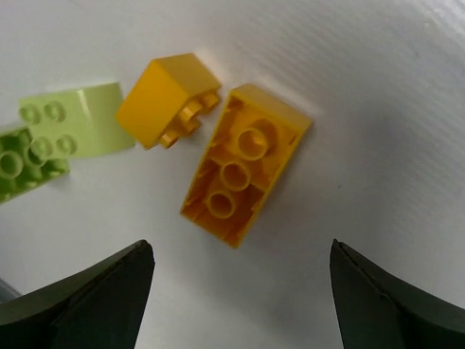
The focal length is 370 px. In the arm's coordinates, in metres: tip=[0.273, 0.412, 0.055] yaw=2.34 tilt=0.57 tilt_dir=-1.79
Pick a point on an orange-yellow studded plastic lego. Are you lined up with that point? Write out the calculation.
Orange-yellow studded plastic lego: at (258, 135)
Spot straight below the gripper: (269, 214)
Error right in the image ≈ 0.002 m
Error up in the image ≈ 0.044 m
Image right, in the arm's axes = (cos(yaw), sin(yaw)) = (cos(2.34), sin(2.34)) = (-0.696, 0.718)
Image up, in the arm's axes = (-sin(yaw), cos(yaw)) = (-0.718, -0.696)
Move = error right × image right + error up × image up = 0.002 × (-0.696, 0.718) + 0.044 × (-0.718, -0.696) = (-0.033, -0.029) m
Goal = tip + move = (0.273, 0.412) + (-0.033, -0.029) = (0.240, 0.383) m
Length of the move = √((-0.033)² + (-0.029)²) = 0.044 m
Lined up (within 0.02 m)? 0.044 ≥ 0.02, so no
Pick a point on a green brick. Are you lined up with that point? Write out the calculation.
Green brick: at (8, 171)
Spot straight below the gripper: (269, 214)
Error right in the image ≈ -0.124 m
Error up in the image ≈ 0.018 m
Image right, in the arm's axes = (cos(yaw), sin(yaw)) = (cos(2.34), sin(2.34)) = (-0.696, 0.718)
Image up, in the arm's axes = (-sin(yaw), cos(yaw)) = (-0.718, -0.696)
Move = error right × image right + error up × image up = -0.124 × (-0.696, 0.718) + 0.018 × (-0.718, -0.696) = (0.073, -0.102) m
Goal = tip + move = (0.273, 0.412) + (0.073, -0.102) = (0.346, 0.310) m
Length of the move = √(0.073² + (-0.102)²) = 0.125 m
Lined up (within 0.02 m)? 0.125 ≥ 0.02, so no
